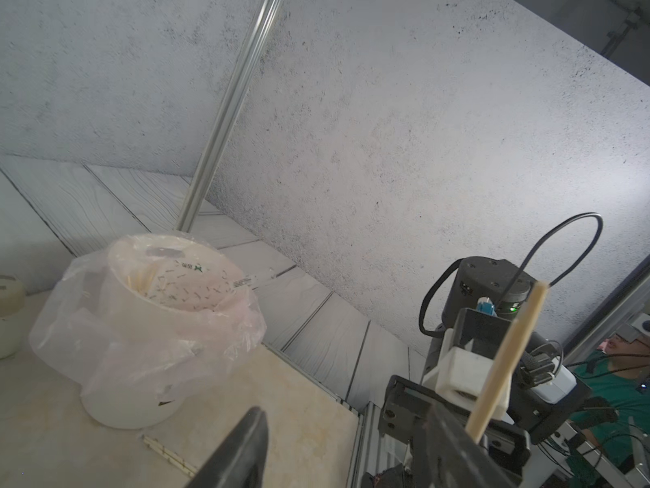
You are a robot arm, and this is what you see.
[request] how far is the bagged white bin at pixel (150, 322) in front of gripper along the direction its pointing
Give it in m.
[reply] 0.203
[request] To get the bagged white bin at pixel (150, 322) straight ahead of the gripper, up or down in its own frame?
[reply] down
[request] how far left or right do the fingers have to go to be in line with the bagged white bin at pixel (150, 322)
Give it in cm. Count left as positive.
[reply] +23.3
